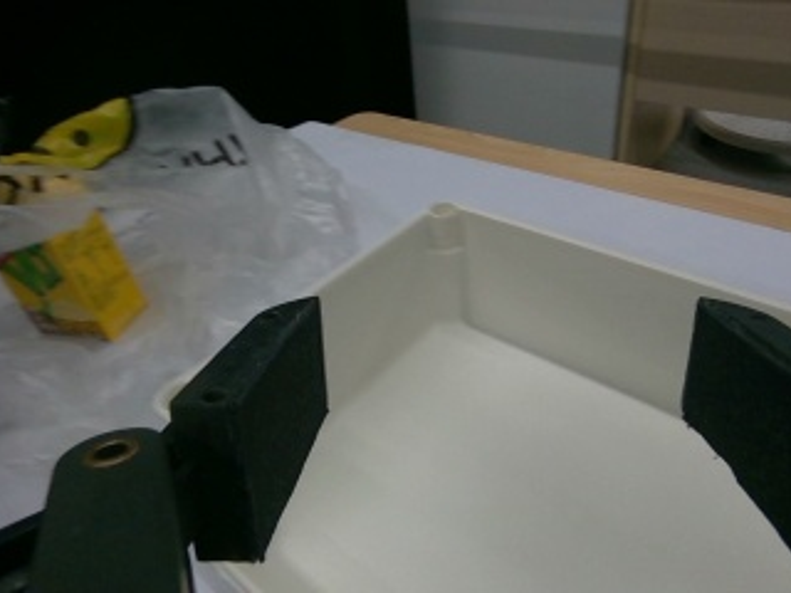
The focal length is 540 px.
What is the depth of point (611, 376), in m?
0.30
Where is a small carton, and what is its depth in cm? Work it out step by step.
Location: (72, 282)
Edge pixels: (48, 241), (102, 340)
Apparent span = sqrt((102 - 48)^2 + (340 - 241)^2) = 113 px
Actual span ≈ 7.6 cm
Depth = focal length * actual span / apparent span = 540 * 7.6 / 113 = 36.3 cm
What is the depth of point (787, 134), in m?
1.65
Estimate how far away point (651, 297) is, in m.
0.26
